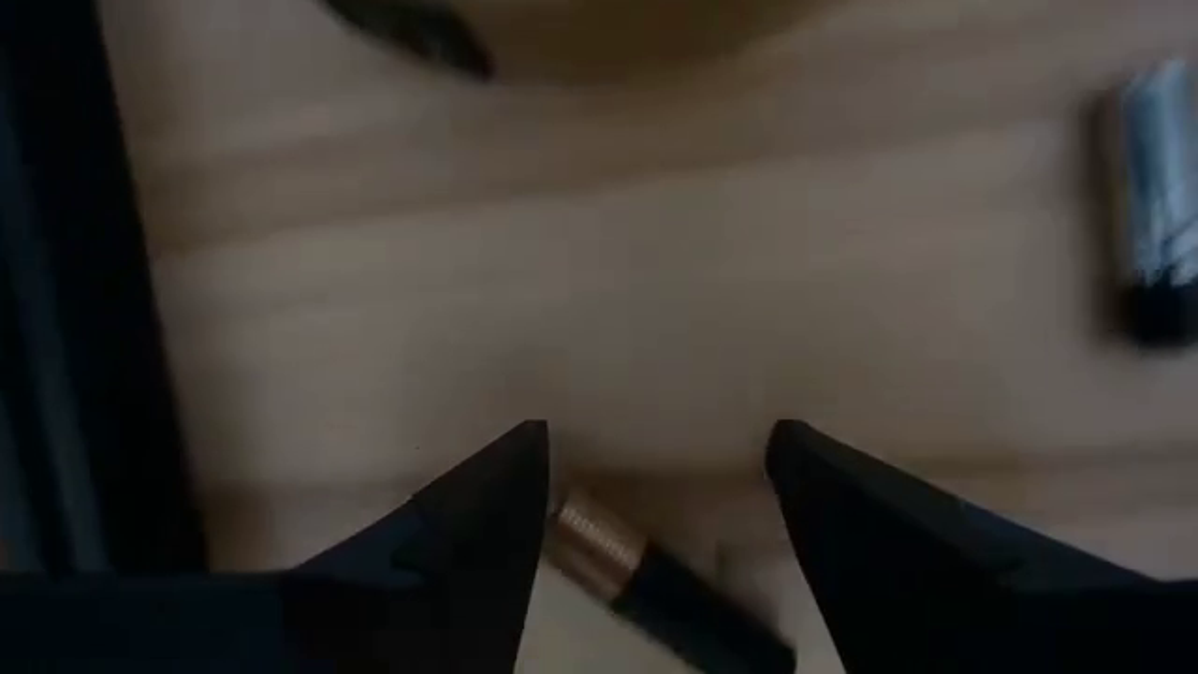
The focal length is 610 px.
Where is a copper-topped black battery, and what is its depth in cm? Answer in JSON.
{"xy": [637, 581], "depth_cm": 10.4}
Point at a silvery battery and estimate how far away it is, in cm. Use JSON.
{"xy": [1152, 206], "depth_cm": 9.8}
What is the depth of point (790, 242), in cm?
10.7
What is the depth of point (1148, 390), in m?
0.105
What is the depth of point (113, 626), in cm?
3.5
